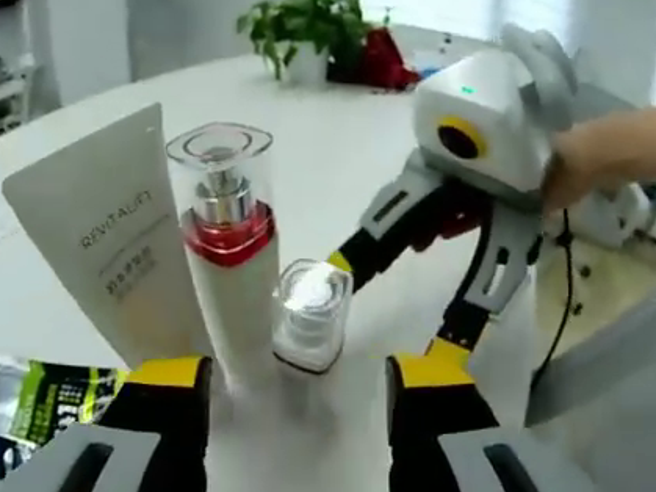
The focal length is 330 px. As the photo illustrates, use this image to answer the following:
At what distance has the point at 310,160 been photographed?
48.7 cm

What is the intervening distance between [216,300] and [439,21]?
7.699 feet

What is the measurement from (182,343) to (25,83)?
5.764 ft

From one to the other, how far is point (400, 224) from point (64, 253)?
0.173 meters

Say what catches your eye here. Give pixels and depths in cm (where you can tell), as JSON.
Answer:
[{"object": "flat cream tube", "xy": [107, 246], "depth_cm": 8.7}, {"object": "small pump bottle", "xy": [310, 314], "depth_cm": 12.4}, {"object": "crinkled foil sachet", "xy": [25, 405]}, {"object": "tall pump bottle", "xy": [230, 257], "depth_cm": 13.6}]

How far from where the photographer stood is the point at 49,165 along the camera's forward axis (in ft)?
0.203

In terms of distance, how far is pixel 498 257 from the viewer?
6.50 inches

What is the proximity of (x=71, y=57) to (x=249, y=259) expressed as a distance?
287.6 centimetres

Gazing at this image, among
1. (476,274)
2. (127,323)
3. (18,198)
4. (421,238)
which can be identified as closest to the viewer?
(18,198)

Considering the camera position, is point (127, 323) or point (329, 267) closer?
point (127, 323)

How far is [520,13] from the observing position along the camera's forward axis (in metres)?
1.488

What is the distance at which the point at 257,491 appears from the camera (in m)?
0.158

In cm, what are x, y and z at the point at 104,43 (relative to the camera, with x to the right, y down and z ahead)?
(-183.2, -162.7, 189.3)

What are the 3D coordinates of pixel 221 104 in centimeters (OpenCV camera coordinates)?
(-24.8, -33.0, 70.2)

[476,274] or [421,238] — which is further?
[421,238]

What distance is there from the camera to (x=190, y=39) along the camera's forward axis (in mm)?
2512

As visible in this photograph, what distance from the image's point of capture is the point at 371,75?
2.923 feet

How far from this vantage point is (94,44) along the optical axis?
71.90 inches
